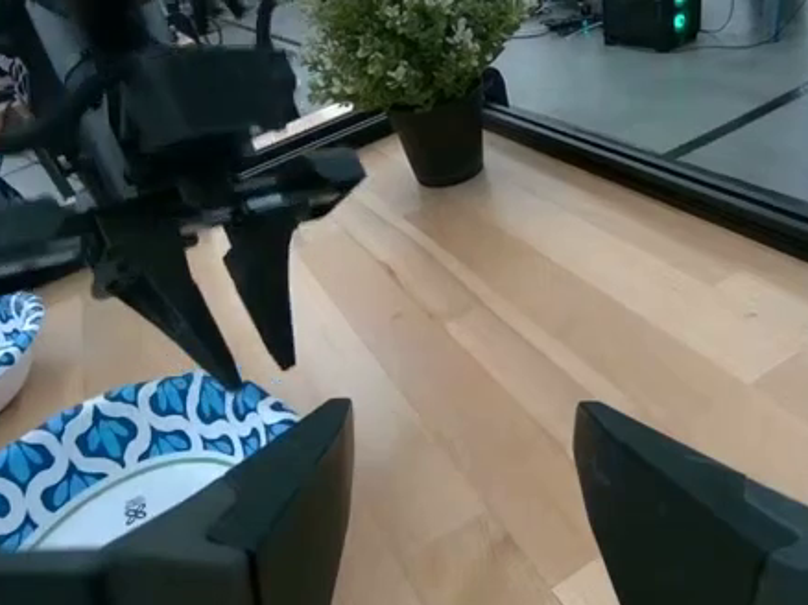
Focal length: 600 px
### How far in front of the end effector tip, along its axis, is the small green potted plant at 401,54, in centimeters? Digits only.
38.8

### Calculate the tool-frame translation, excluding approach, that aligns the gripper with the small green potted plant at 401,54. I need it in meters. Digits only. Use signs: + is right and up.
(-0.023, 0.094)

